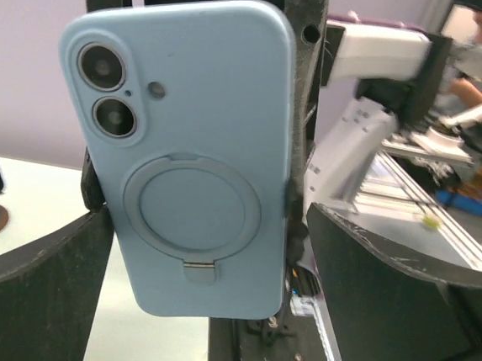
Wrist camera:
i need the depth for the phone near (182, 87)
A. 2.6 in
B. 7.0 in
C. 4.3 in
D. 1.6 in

C

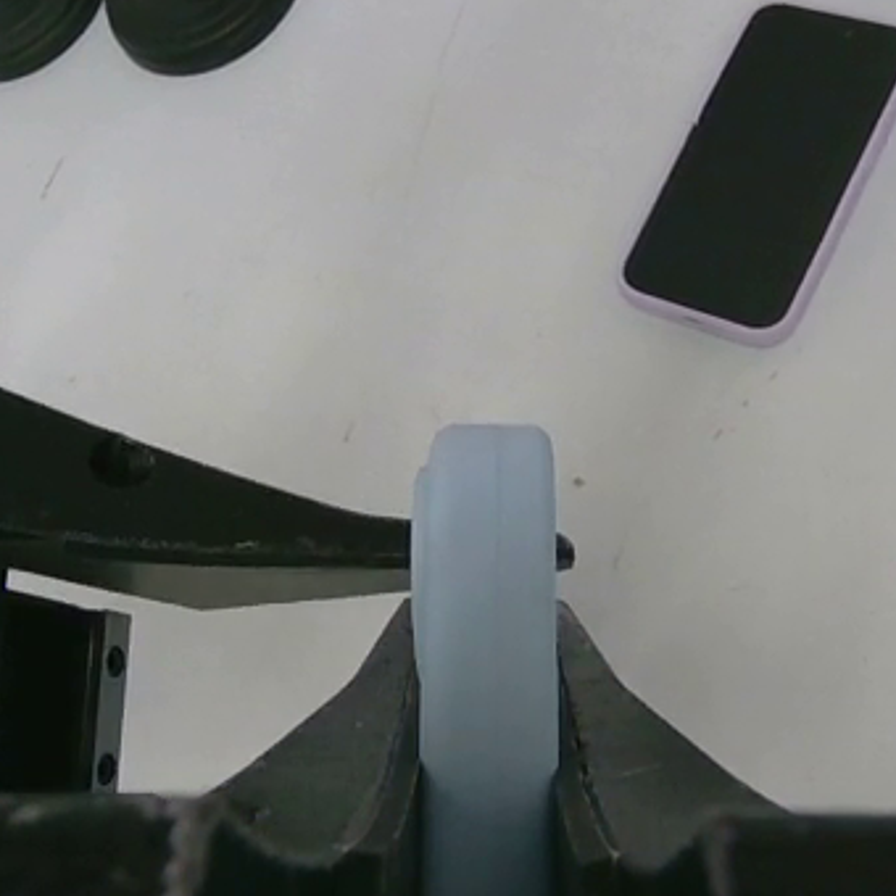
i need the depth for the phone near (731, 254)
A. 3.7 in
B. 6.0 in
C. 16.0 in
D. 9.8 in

C

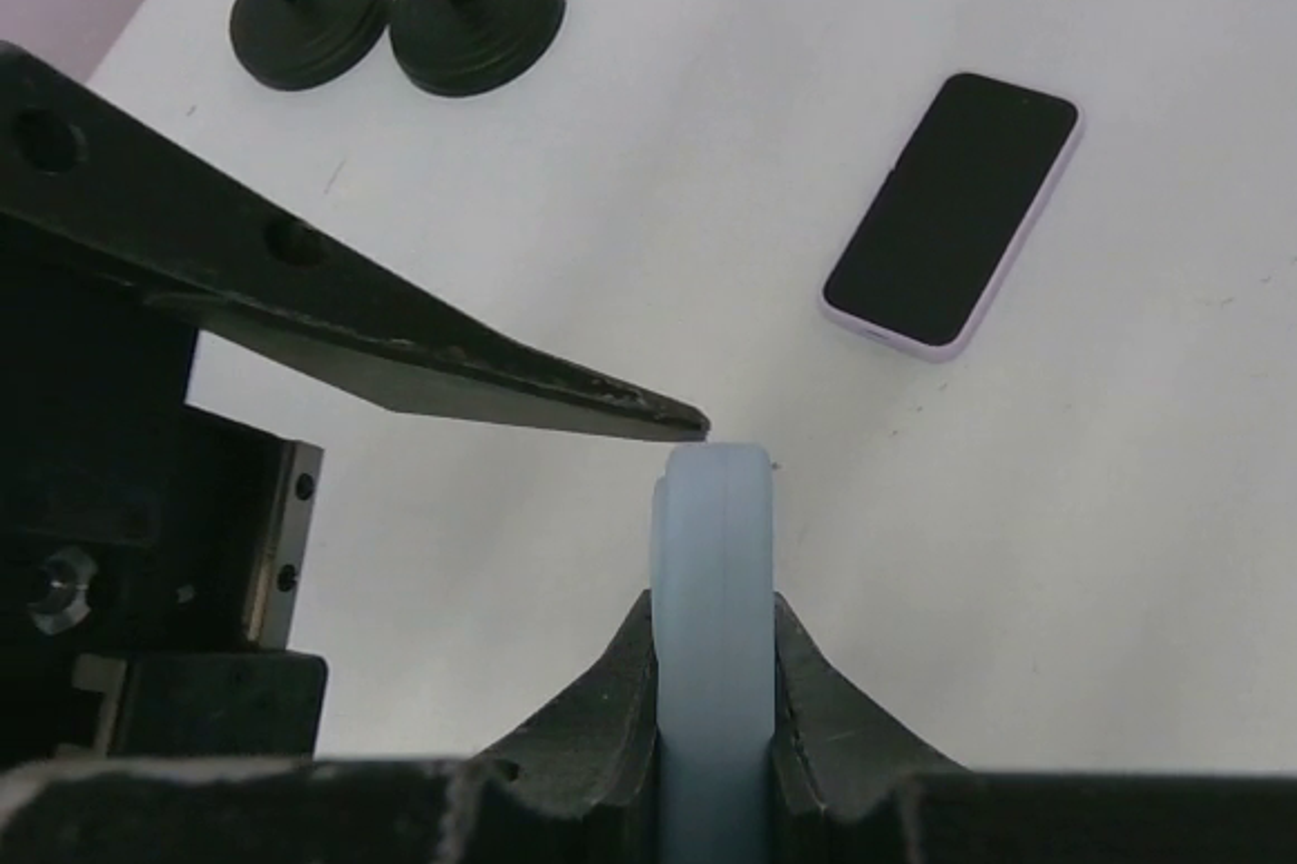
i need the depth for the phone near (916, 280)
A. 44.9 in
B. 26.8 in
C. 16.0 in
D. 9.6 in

C

